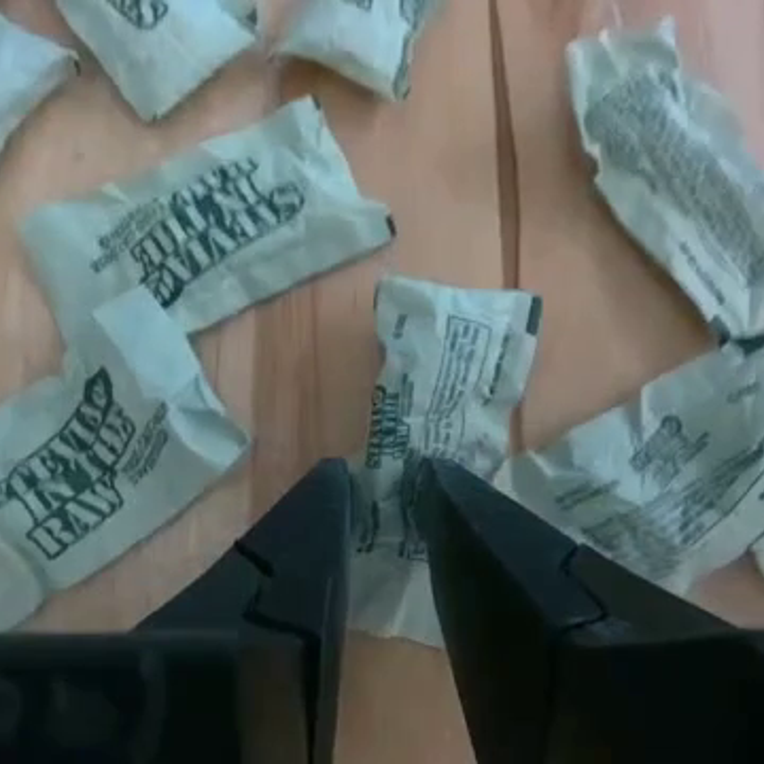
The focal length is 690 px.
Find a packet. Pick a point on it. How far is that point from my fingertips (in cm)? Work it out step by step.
Where the fingertips would meet: at (402, 497), depth ≈ 10.9 cm
Packet: at (54, 480), depth ≈ 10.7 cm
Forward = object depth − fingertip depth = 10.7 − 10.9 = -0.2 cm
Right of the fingertips ≈ -5.4 cm
Down from the fingertips ≈ -0.3 cm
Straight-line distance = √(forward² + right² + down²) = √((-0.2)² + (-5.4)² + (-0.3)²) = 5.4 cm
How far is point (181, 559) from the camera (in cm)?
10.9
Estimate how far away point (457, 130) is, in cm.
12.8
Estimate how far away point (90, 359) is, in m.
0.109
